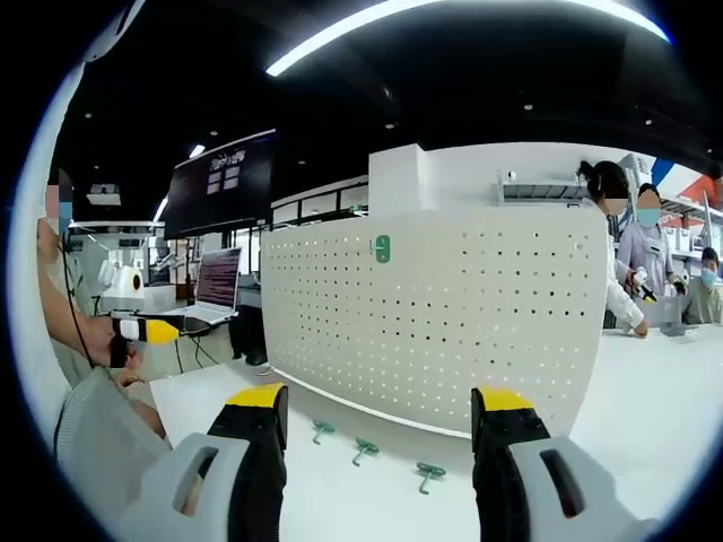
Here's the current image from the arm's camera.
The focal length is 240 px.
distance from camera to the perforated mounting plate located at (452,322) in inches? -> 13.1in
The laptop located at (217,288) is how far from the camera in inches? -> 31.3in
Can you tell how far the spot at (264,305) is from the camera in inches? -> 22.8in
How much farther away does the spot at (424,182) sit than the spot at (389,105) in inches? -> 24.6in
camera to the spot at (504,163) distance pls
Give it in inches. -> 91.0in
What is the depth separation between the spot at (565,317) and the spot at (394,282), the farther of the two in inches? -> 5.2in
